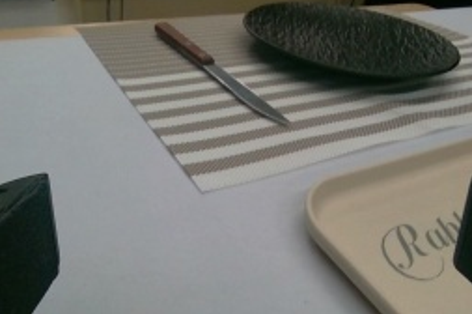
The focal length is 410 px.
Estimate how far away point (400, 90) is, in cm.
35.5
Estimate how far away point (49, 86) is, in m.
0.30
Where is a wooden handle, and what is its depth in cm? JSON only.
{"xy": [166, 32], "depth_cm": 39.3}
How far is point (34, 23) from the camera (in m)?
2.42
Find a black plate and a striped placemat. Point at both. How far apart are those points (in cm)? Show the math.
Black plate: at (364, 43), depth ≈ 42.3 cm
Striped placemat: at (351, 114), depth ≈ 30.8 cm
Gap in the image plane ≈ 10.8 cm
Depth gap = 42.3 − 30.8 = 11.5 cm
Straight-line distance = √(gap in the image plane² + depth gap²) = √(10.8² + 11.5²) = 15.8 cm
